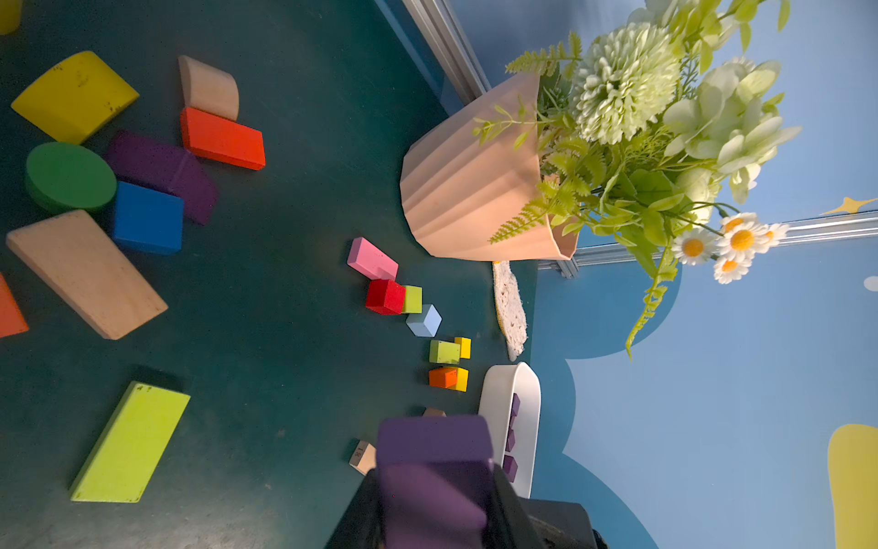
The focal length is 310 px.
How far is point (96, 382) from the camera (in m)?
0.18
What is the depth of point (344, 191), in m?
0.32
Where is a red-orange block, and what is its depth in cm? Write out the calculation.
Position in the image: (217, 140)
Endpoints: (216, 160), (229, 120)
Span in the image = sqrt((229 - 216)**2 + (160 - 120)**2) = 42 px
Physical span ~ 2.9 cm
Depth = focal length * physical span / span in the image = 310 * 2.9 / 42 = 21.4 cm
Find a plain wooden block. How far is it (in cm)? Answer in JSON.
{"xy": [111, 305], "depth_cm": 16.3}
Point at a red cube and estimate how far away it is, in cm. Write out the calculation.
Position in the image: (385, 300)
Endpoints: (367, 293), (404, 300)
Span in the image = sqrt((404 - 367)**2 + (300 - 293)**2) = 38 px
Physical span ~ 4.1 cm
Depth = focal length * physical span / span in the image = 310 * 4.1 / 38 = 33.4 cm
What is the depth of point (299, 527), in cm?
27.5
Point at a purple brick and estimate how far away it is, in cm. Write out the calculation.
Position in the image: (147, 163)
Endpoints: (154, 189), (179, 147)
Span in the image = sqrt((179 - 154)**2 + (189 - 147)**2) = 49 px
Physical span ~ 2.9 cm
Depth = focal length * physical span / span in the image = 310 * 2.9 / 49 = 18.3 cm
